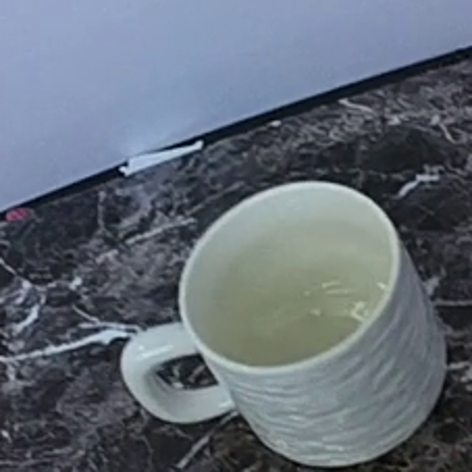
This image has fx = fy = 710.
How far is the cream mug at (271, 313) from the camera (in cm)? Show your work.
Actual size: about 12.0 cm
Edges: (189, 257), (424, 418)
Apparent size = sqrt((424 - 189)^2 + (418 - 257)^2) = 285 px
Distance from the camera = focal length * actual size / apparent size = 710 * 12.0 / 285 = 29.9 cm
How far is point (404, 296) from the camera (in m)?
0.262
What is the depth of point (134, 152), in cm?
51.3
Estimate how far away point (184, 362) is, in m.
0.369
